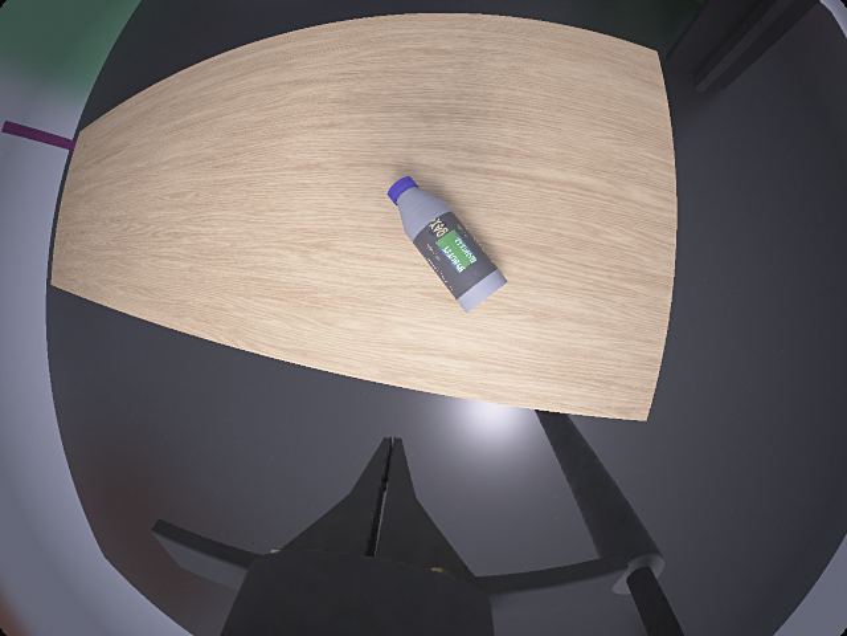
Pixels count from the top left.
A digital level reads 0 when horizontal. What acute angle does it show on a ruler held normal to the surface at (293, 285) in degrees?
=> about 90 degrees
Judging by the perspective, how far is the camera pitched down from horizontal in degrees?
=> about 80 degrees
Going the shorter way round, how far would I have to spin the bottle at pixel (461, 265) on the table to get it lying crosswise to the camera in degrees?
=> about 53 degrees
